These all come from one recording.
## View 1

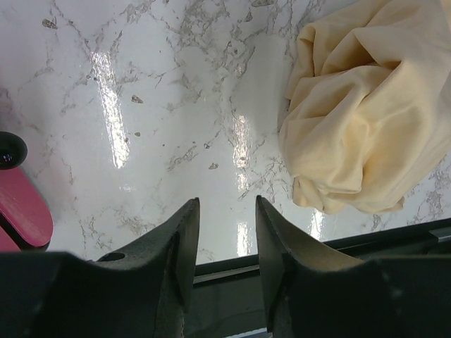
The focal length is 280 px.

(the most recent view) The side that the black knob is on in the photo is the left.
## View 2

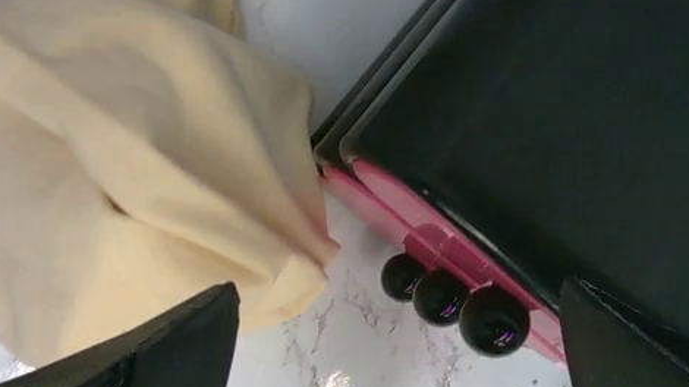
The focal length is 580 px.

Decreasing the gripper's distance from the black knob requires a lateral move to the right.
